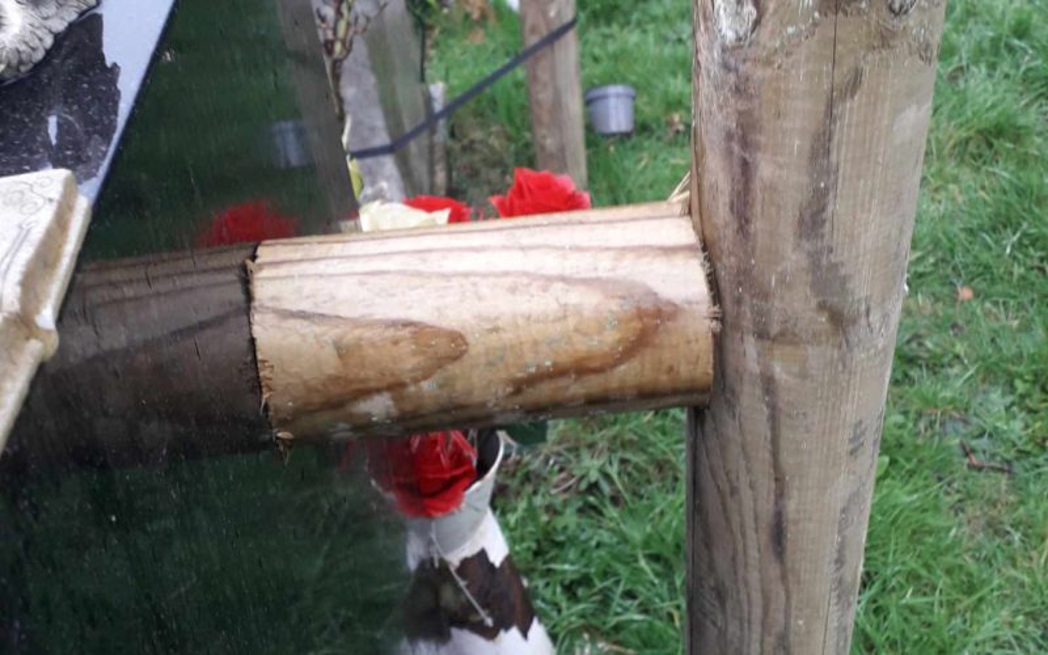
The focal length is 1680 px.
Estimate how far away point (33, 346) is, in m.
0.71
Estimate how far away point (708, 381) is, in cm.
92.6
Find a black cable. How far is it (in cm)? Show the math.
Location: (465, 94)
Opposite edges: (353, 157), (578, 21)
Span in the image = √((578 - 353)² + (157 - 21)²) = 263 px
Actual span ≈ 30.3 cm
Distance from the camera = focal length · actual span / span in the image = 1680 · 30.3 / 263 = 193.6 cm
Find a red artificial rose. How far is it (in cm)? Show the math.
Location: (425, 470)
Opposite edges: (370, 465), (476, 476)
Span in the image = √((476 - 370)² + (476 - 465)²) = 107 px
Actual span ≈ 8.2 cm
Distance from the camera = focal length · actual span / span in the image = 1680 · 8.2 / 107 = 128.7 cm
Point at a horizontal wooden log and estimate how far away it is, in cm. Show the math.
Location: (482, 321)
Opposite edges: (254, 341), (710, 305)
Span in the image = √((710 - 254)² + (341 - 305)²) = 457 px
Actual span ≈ 24.4 cm
Distance from the camera = focal length · actual span / span in the image = 1680 · 24.4 / 457 = 89.7 cm
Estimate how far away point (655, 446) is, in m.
1.76
